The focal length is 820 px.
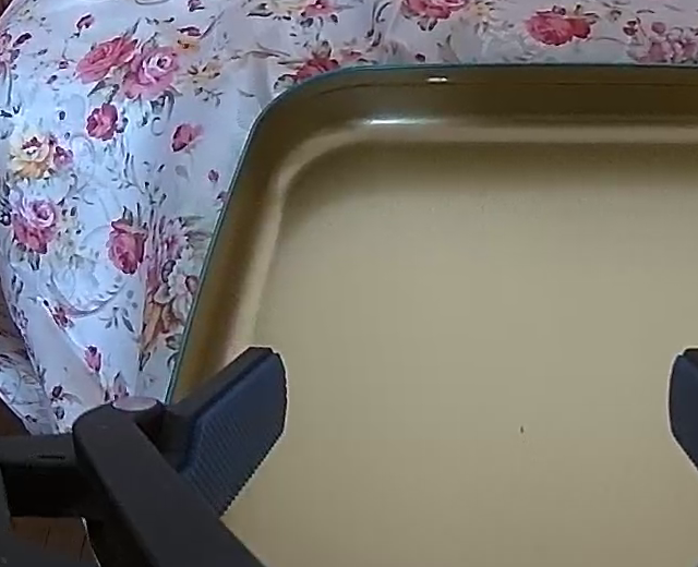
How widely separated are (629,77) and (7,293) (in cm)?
30.5

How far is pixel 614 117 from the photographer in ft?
0.984

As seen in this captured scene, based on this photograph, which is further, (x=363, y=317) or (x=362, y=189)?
(x=362, y=189)

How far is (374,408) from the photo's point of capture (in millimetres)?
254

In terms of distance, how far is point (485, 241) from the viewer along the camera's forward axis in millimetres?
283

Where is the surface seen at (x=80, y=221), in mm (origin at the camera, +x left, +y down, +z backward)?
(122, -25, -353)

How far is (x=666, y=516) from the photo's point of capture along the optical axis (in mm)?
219

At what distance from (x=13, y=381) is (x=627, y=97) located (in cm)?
46.4

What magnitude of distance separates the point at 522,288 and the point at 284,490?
10.4 centimetres

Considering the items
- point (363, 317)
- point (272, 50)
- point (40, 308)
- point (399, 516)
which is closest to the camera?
point (399, 516)

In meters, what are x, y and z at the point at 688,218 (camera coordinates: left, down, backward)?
(-0.121, -0.022, -0.274)

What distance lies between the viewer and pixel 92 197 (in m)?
0.351

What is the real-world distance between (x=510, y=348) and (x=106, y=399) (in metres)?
0.188

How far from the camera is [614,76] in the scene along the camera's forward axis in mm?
289

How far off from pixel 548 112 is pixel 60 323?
23.5cm

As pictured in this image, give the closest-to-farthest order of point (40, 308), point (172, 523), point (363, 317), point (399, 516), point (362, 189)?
point (172, 523) < point (399, 516) < point (363, 317) < point (362, 189) < point (40, 308)

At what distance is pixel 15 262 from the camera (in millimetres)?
368

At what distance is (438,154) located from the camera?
308 mm

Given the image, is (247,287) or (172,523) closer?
(172,523)

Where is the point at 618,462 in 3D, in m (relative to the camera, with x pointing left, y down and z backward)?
(-0.079, 0.056, -0.231)

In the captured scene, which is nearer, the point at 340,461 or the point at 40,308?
the point at 340,461

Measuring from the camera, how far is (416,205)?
0.296 meters

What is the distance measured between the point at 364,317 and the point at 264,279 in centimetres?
3.9
